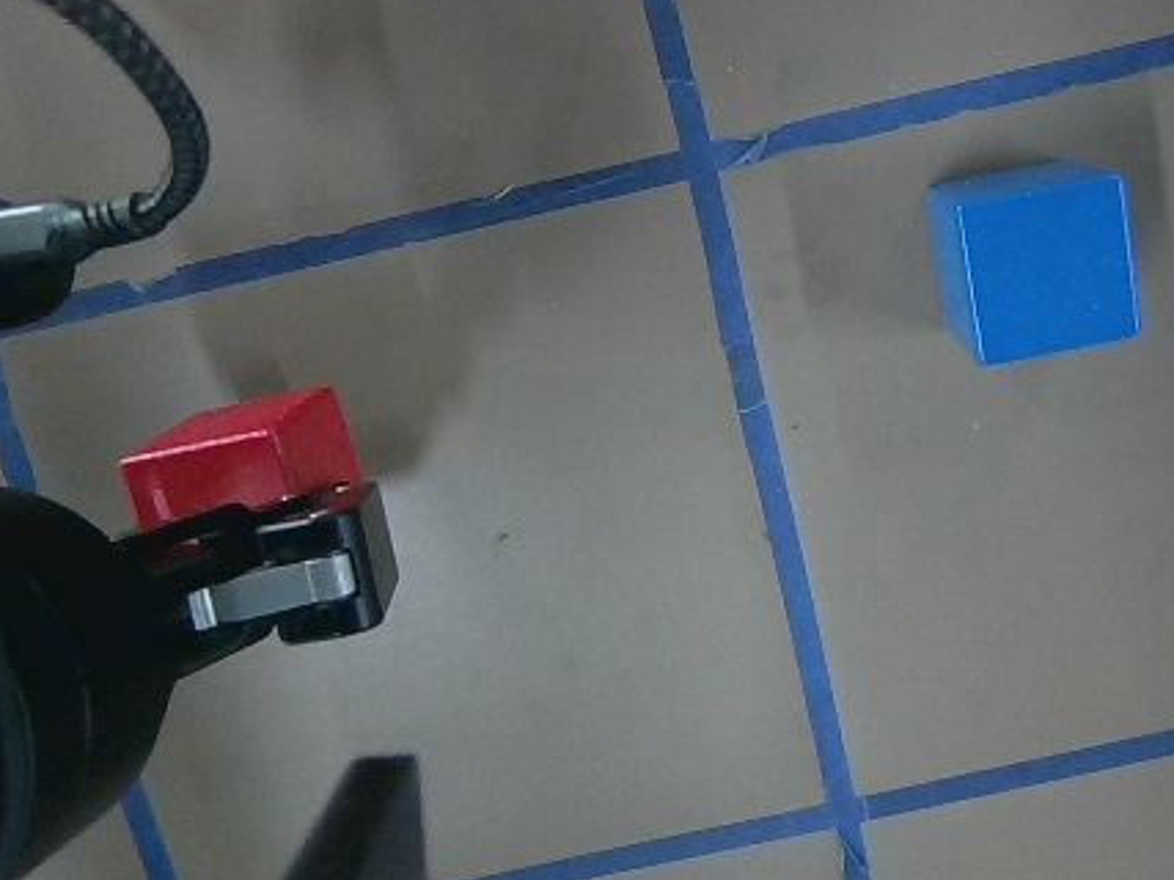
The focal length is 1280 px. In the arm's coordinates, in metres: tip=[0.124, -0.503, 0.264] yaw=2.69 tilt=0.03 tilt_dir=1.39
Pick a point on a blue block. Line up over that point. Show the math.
Blue block: at (1035, 254)
Where the gripper would land: (738, 380)
Error right in the picture ≈ 0.084 m
Error up in the picture ≈ 0.045 m
Picture right, in the arm's axes = (cos(yaw), sin(yaw)) = (cos(2.69), sin(2.69)) = (-0.900, 0.436)
Picture up, in the arm's axes = (-sin(yaw), cos(yaw)) = (-0.436, -0.900)
Move = error right * picture right + error up * picture up = 0.084 * (-0.900, 0.436) + 0.045 * (-0.436, -0.900) = (-0.095, -0.004) m
Goal = tip + move = (0.124, -0.503) + (-0.095, -0.004) = (0.029, -0.507) m
Distance to move = sqrt((-0.095)^2 + (-0.004)^2) = 0.095 m
Lined up before the move (within 0.02 m)? 0.095 >= 0.02, so no
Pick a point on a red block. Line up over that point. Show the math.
Red block: at (265, 452)
Where the gripper would land: (738, 380)
Error right in the picture ≈ -0.136 m
Error up in the picture ≈ -0.005 m
Picture right, in the arm's axes = (cos(yaw), sin(yaw)) = (cos(2.69), sin(2.69)) = (-0.900, 0.436)
Picture up, in the arm's axes = (-sin(yaw), cos(yaw)) = (-0.436, -0.900)
Move = error right * picture right + error up * picture up = -0.136 * (-0.900, 0.436) + (-0.005) * (-0.436, -0.900) = (0.125, -0.055) m
Goal = tip + move = (0.124, -0.503) + (0.125, -0.055) = (0.249, -0.558) m
Distance to move = sqrt(0.125^2 + (-0.055)^2) = 0.137 m
Lined up before the move (within 0.02 m)? 0.137 >= 0.02, so no
